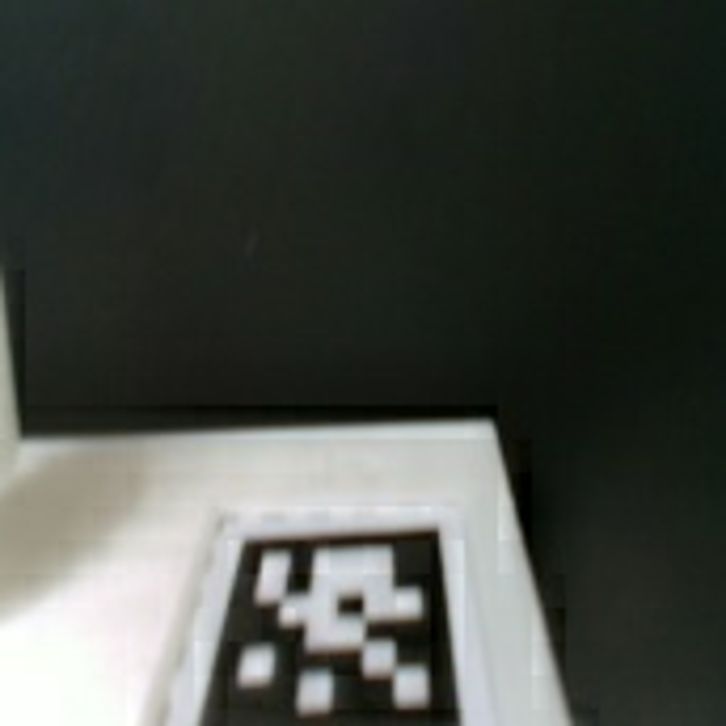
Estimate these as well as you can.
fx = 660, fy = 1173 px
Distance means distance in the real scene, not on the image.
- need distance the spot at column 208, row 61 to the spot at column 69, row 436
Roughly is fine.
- approximately 4cm
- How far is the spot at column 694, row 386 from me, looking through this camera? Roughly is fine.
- approximately 9cm
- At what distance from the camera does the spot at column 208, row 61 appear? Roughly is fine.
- approximately 9cm
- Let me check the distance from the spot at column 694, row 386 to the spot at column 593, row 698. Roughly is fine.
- approximately 3cm
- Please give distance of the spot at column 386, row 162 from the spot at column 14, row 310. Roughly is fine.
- approximately 5cm
